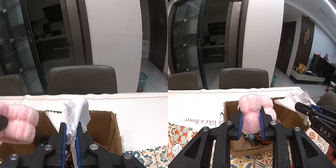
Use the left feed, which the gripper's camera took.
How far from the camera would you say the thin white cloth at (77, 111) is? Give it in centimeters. Approx. 12.9 centimeters.
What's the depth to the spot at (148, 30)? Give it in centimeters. Approx. 267.1 centimeters.
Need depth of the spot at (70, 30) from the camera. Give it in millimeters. Approx. 1334 millimeters.
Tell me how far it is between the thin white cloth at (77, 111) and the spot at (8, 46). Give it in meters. Approx. 1.792 meters.
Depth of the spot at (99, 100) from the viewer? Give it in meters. Approx. 0.500 meters.
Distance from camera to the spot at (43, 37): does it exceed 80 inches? Yes.
